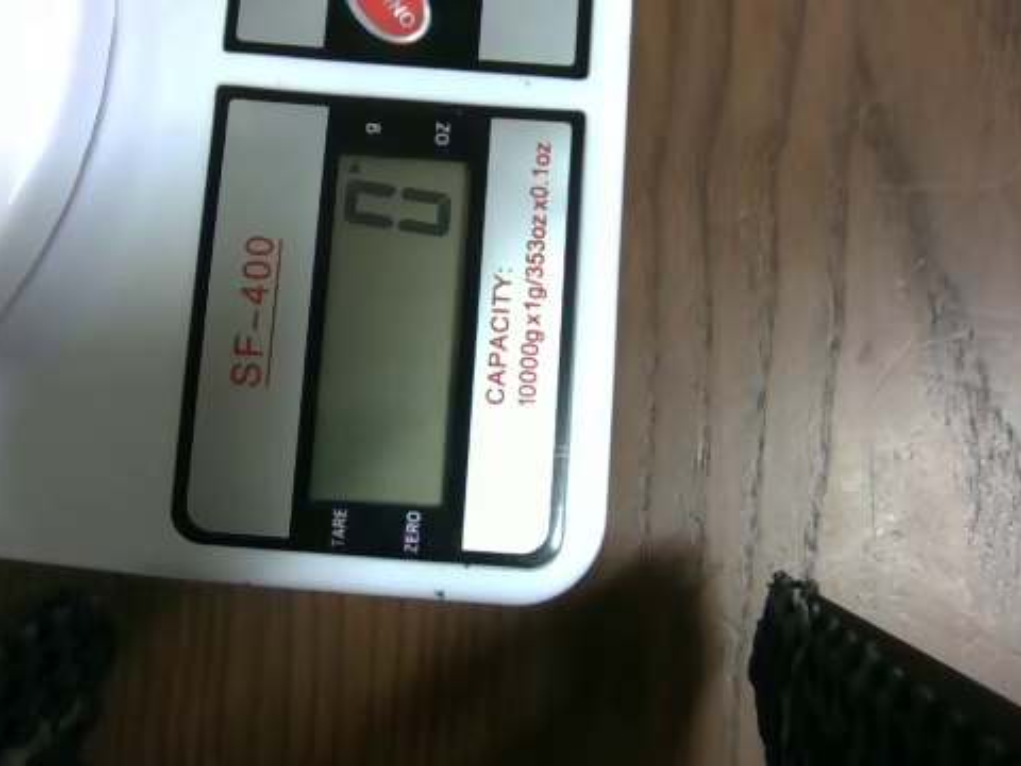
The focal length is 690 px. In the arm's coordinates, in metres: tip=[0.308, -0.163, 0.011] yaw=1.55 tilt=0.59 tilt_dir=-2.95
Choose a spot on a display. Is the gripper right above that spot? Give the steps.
Display: at (383, 341)
Where the gripper would land: (437, 620)
Error right in the image ≈ -0.008 m
Error up in the image ≈ 0.040 m
Image right, in the arm's axes = (cos(yaw), sin(yaw)) = (cos(1.55), sin(1.55)) = (0.021, 1.000)
Image up, in the arm's axes = (-sin(yaw), cos(yaw)) = (-1.000, 0.021)
Move = error right · image right + error up · image up = -0.008 · (0.021, 1.000) + 0.040 · (-1.000, 0.021) = (-0.040, -0.007) m
Goal = tip + move = (0.308, -0.163) + (-0.040, -0.007) = (0.268, -0.170) m
Distance to move = √((-0.040)² + (-0.007)²) = 0.041 m
Lined up (within 0.02 m)? 0.041 ≥ 0.02, so no
